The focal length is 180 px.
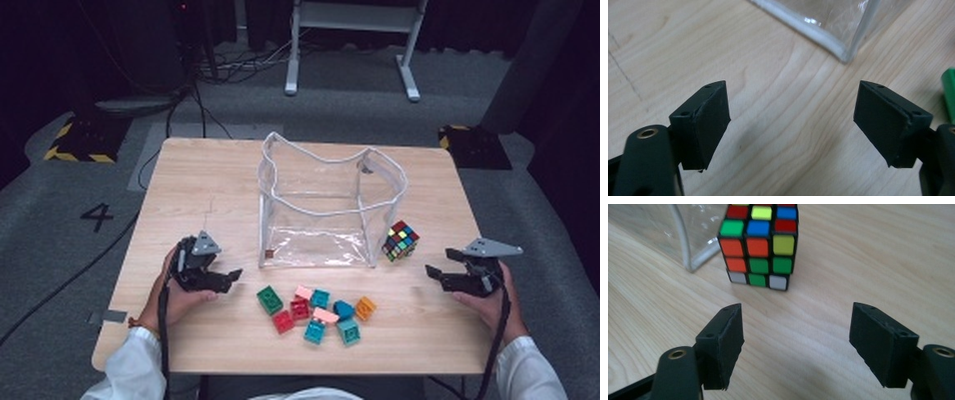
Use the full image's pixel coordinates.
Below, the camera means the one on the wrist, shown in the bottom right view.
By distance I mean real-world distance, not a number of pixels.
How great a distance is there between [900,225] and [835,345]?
0.651 feet

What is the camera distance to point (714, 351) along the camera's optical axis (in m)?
0.064

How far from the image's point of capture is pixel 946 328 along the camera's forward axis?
147mm

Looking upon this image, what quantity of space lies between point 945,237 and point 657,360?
329 millimetres

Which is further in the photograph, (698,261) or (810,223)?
(810,223)

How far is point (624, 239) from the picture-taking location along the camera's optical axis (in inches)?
7.95

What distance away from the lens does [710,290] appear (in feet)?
0.538

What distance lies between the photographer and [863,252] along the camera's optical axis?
198 millimetres

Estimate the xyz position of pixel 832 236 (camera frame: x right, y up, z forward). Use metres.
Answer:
(0.062, 0.080, 0.213)

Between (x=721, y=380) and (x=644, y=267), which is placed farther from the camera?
(x=644, y=267)

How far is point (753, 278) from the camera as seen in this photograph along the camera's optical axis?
0.155 m

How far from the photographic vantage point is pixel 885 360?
0.229ft

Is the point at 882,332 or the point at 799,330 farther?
the point at 799,330

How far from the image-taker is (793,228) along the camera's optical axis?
12.2cm

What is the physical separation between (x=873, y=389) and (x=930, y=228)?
229mm

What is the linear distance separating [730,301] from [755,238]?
6.3 centimetres

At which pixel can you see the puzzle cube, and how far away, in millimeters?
(758, 244), 124 millimeters

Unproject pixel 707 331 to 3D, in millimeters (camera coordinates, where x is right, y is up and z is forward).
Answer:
(-28, -11, 68)
